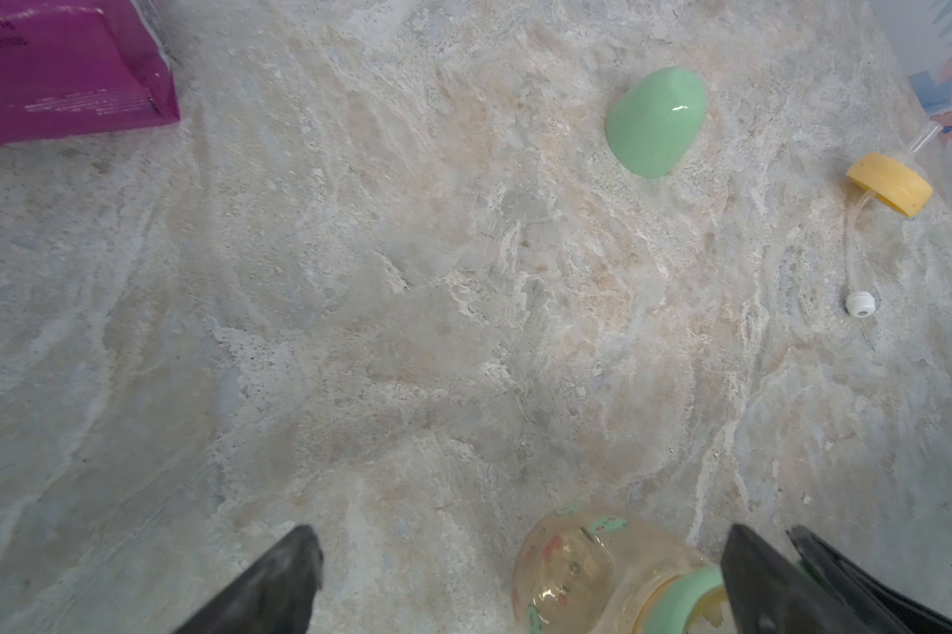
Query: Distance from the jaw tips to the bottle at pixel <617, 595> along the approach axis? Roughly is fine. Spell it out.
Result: Two centimetres.
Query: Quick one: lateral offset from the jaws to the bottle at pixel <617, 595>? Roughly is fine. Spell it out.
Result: Right: three centimetres.
